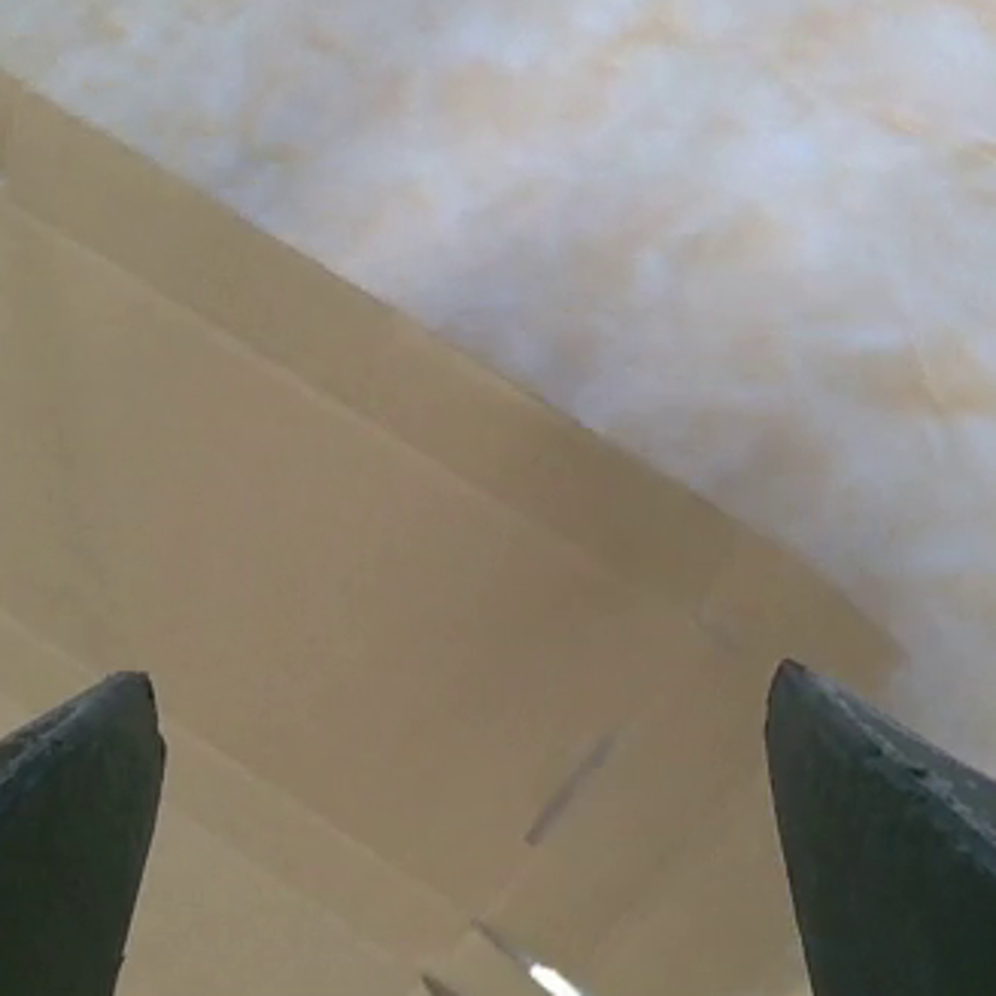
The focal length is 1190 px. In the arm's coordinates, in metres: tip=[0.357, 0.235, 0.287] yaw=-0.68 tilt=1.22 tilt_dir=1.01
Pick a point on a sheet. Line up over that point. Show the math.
Sheet: pixel (223, 587)
Going straight down, the gripper lands at: (676, 821)
Offset right in the image ≈ -0.110 m
Offset up in the image ≈ 0.060 m
Image right, in the arm's axes = (cos(yaw), sin(yaw)) = (cos(-0.68), sin(-0.68)) = (0.778, -0.629)
Image up, in the arm's axes = (-sin(yaw), cos(yaw)) = (0.629, 0.778)
Move = offset right * image right + offset up * image up = -0.110 * (0.778, -0.629) + 0.060 * (0.629, 0.778) = (-0.048, 0.116) m
New position = tip + move = (0.357, 0.235) + (-0.048, 0.116) = (0.309, 0.351) m
Distance to move = sqrt((-0.048)^2 + 0.116^2) = 0.126 m
Lined up before moving (within 0.02 m)? 0.126 >= 0.02, so no
